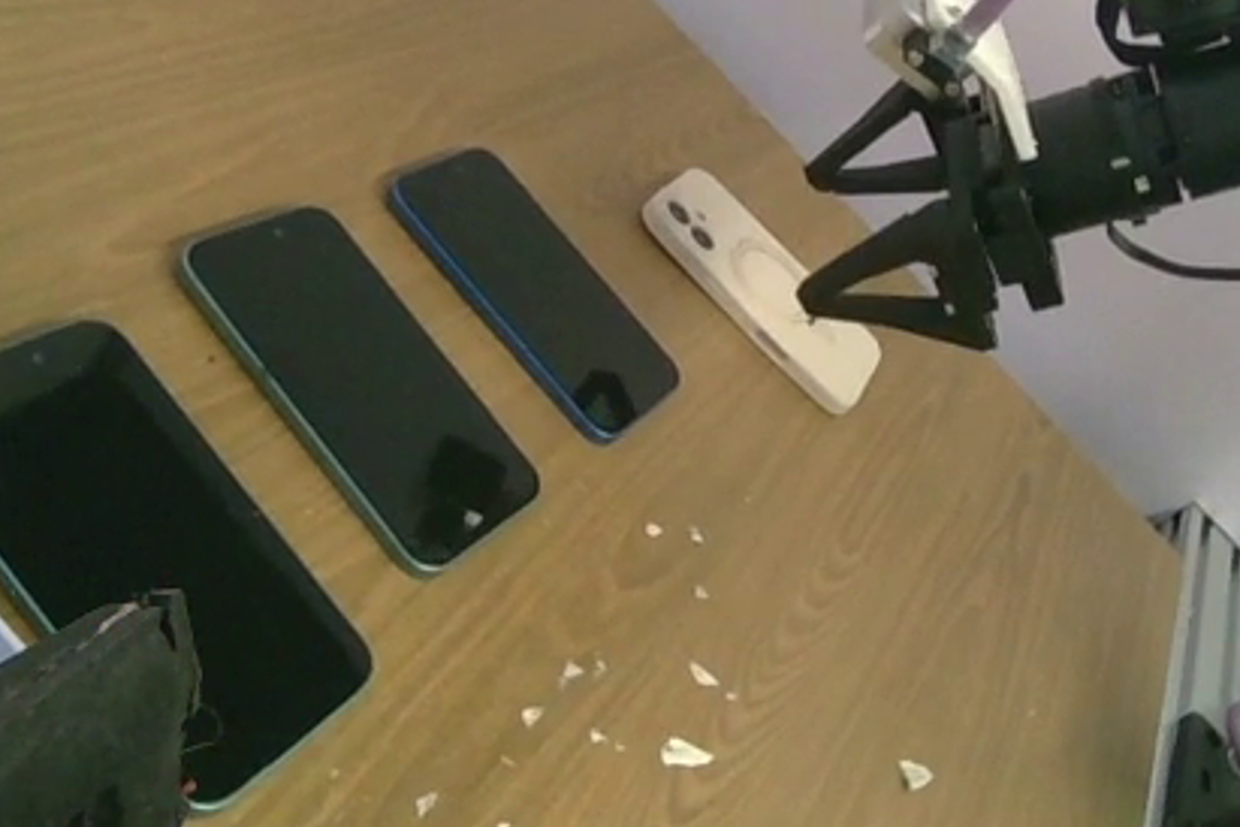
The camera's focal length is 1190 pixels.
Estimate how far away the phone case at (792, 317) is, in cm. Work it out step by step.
True size: about 15.1 cm
Edge pixels: (662, 187), (863, 388)
Size in the image = sqrt((863 - 662)^2 + (388 - 187)^2) = 284 px
Depth = focal length * true size / size in the image = 1190 * 15.1 / 284 = 63.3 cm
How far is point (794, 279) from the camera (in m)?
0.659
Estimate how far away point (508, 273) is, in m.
0.516
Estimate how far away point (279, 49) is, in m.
0.525
